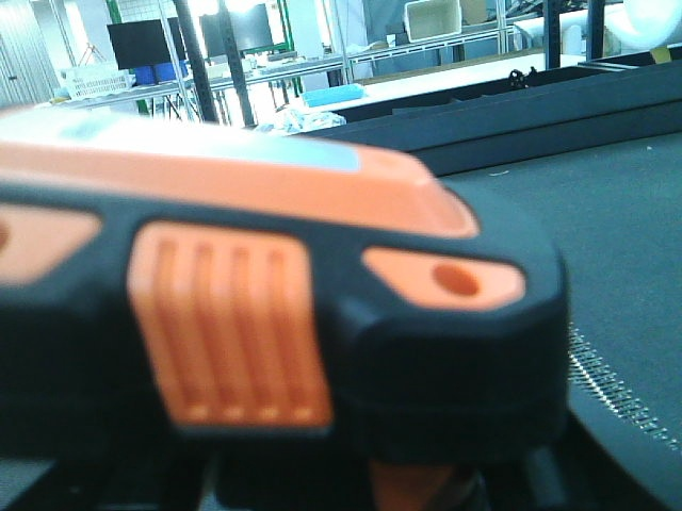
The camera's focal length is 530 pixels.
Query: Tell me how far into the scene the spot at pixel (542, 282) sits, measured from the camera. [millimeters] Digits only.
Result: 63
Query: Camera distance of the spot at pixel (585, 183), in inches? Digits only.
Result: 22.7
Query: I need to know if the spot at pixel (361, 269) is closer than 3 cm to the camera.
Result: No.
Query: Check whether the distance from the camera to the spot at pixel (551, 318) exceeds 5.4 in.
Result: No.
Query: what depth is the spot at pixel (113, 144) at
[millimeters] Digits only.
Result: 70
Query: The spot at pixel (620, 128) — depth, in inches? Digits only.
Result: 27.1
